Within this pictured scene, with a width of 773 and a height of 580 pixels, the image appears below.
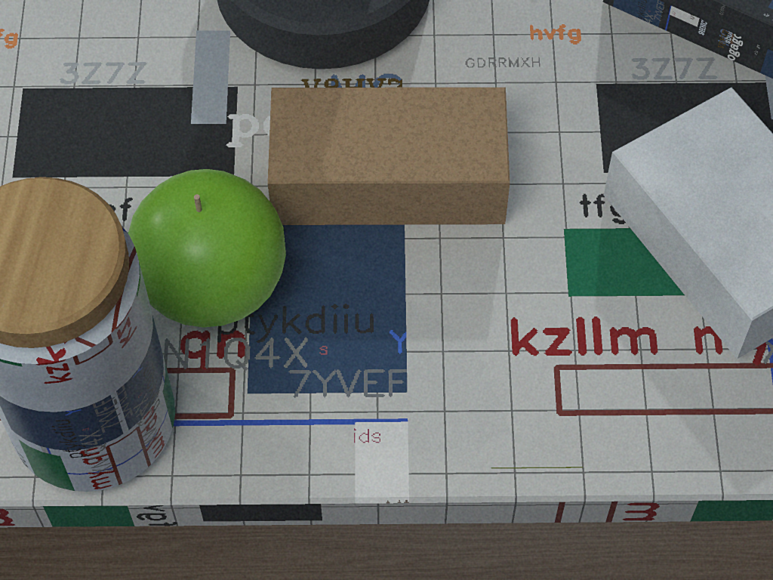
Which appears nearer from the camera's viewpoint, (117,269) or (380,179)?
(117,269)

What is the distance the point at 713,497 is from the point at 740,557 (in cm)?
80.2

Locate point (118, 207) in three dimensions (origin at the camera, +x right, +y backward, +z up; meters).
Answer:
(-0.127, -0.799, 0.039)

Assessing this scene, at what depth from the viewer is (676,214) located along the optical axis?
75.2 cm

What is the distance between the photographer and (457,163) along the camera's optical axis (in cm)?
76.7

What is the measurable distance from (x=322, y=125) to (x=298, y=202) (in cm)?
3.7

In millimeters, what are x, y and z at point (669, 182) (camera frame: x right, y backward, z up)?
(127, -761, 48)

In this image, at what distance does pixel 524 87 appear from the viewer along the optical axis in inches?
32.78

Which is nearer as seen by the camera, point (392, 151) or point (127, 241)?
point (127, 241)

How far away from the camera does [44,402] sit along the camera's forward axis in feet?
2.118

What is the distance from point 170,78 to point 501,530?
77.5 centimetres

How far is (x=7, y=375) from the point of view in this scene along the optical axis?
2.068ft

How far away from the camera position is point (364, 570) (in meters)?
1.493

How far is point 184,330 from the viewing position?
767mm

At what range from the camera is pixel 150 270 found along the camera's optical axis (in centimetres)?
72.5

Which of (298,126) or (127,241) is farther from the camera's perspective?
(298,126)

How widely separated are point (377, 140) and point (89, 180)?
143 mm
